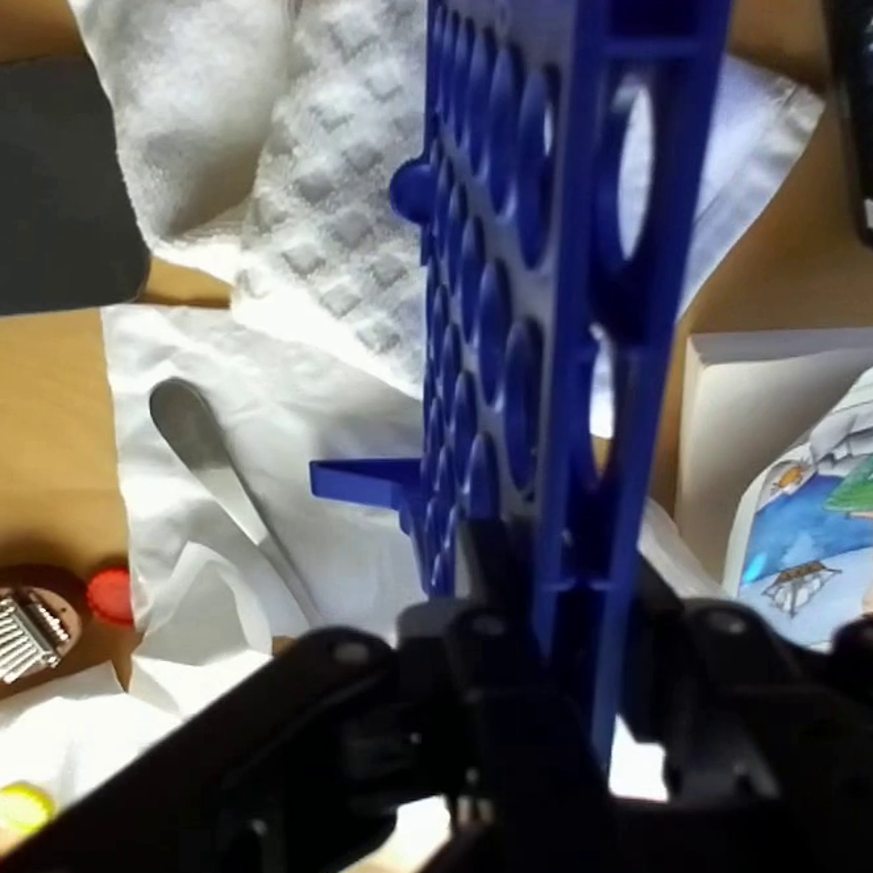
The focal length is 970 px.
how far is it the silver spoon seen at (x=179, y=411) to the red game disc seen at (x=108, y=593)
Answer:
105 millimeters
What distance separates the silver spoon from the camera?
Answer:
414 millimeters
